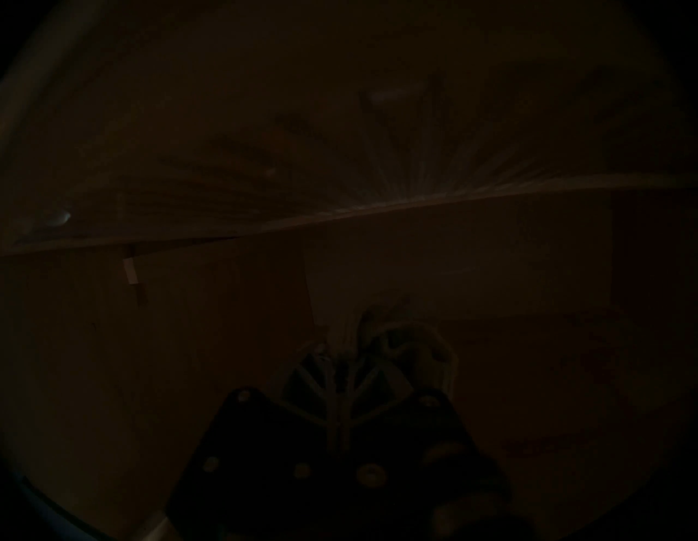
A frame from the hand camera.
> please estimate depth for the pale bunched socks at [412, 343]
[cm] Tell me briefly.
11.5cm from the camera.
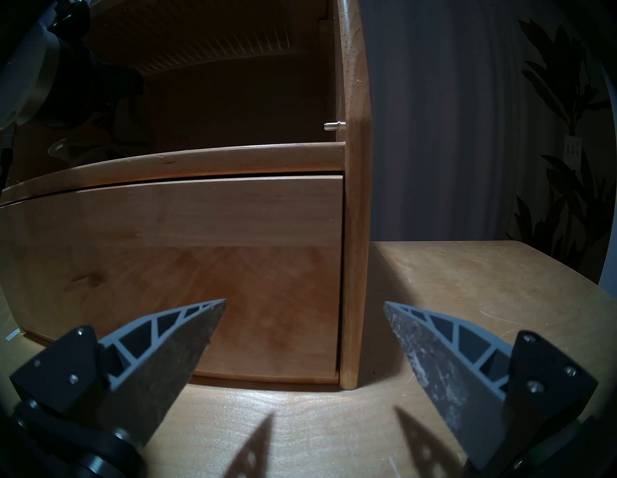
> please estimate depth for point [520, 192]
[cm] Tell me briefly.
94.8cm from the camera.
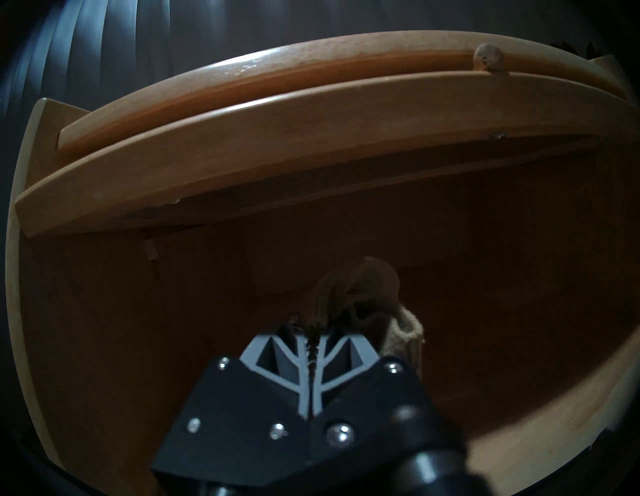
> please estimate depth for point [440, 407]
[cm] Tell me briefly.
13.8cm from the camera.
